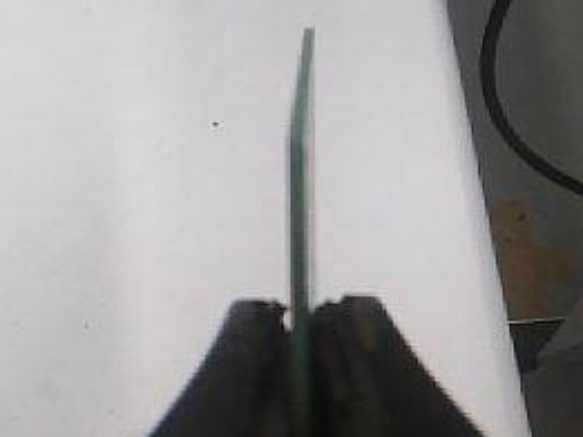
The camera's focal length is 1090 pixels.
<question>How far is the spot at (77, 232) located from the spot at (168, 110)? I need it in centimeters. Tell me briefly.</question>
<answer>~5.1 cm</answer>
<question>Okay, the spot at (77, 232) versus the spot at (575, 340): which one's closer to the camera? Answer in a sentence.</question>
<answer>That's the spot at (77, 232).</answer>
<question>Give me the range from the camera to the spot at (150, 96). I need it in centimeters. Tell me briefly.</question>
<answer>Depth: 35.5 cm.</answer>
